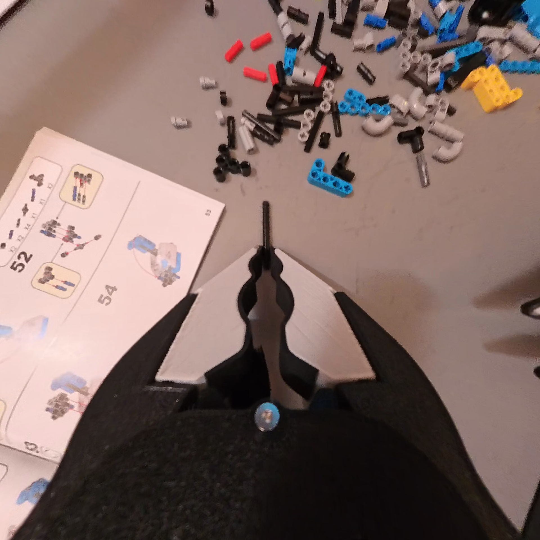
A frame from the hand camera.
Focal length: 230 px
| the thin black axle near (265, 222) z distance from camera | 15cm |
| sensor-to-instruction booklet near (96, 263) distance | 14cm |
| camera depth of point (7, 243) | 14cm |
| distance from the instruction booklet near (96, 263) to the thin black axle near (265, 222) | 11cm |
